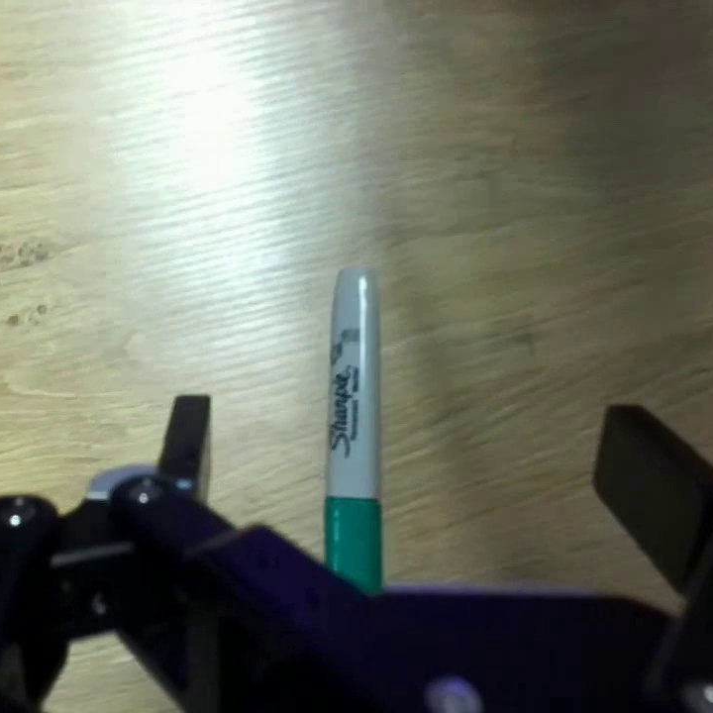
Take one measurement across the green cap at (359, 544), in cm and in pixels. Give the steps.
True size ≈ 2.1 cm
Opposite edges: (325, 546), (381, 544)
Size in the image = √((381 − 325)² + (546 − 544)²) = 56 px
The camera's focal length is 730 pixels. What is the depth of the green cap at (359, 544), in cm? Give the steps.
Distance = focal length × true size ÷ size in the image = 730 × 2.1 ÷ 56 = 27.4 cm
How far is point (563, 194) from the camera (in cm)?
29.2
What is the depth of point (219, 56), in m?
0.31
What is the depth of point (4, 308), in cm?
29.2
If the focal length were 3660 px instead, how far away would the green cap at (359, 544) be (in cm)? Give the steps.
Distance = focal length × true size ÷ size in the image = 3660 × 2.1 ÷ 56 = 137.2 cm
